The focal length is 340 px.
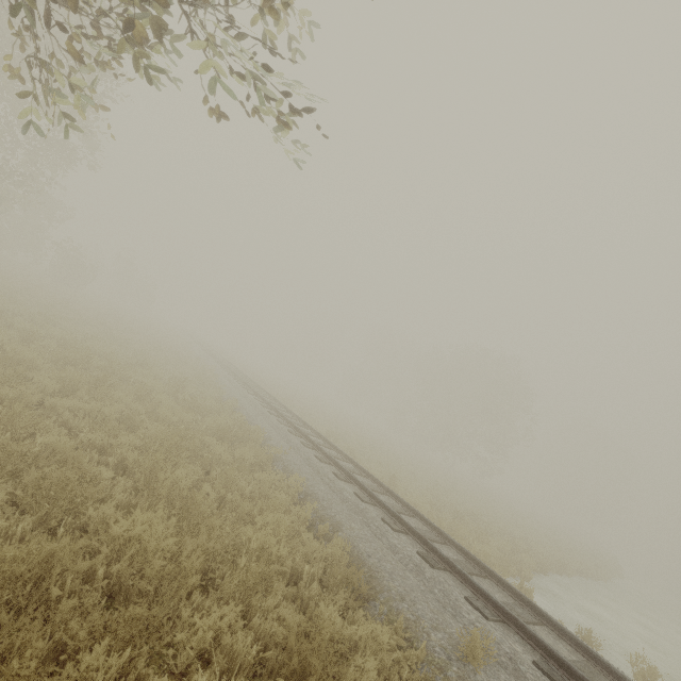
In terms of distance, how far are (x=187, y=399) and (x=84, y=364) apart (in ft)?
9.51

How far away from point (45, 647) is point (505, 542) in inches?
629

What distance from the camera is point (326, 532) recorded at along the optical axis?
6777 mm

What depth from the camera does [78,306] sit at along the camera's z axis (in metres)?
20.5

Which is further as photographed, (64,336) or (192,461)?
(64,336)

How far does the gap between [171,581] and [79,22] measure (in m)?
24.7

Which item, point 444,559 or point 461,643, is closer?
point 461,643

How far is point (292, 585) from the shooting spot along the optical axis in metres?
5.14

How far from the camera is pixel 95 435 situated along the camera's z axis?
227 inches

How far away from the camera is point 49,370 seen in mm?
7988

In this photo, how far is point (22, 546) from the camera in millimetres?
2906

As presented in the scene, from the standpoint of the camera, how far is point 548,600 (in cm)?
1130

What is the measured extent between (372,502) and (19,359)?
8.71 m

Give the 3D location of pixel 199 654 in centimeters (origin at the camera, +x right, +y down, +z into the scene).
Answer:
(-140, 312, 338)

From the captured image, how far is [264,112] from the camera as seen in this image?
3914 millimetres

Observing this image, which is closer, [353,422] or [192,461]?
[192,461]

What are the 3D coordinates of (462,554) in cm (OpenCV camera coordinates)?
(294, 518, 822)

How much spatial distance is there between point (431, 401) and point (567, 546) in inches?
940

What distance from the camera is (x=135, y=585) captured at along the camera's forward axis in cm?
347

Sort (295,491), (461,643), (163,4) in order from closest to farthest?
1. (163,4)
2. (461,643)
3. (295,491)

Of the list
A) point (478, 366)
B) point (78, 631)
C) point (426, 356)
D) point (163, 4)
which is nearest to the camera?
point (78, 631)
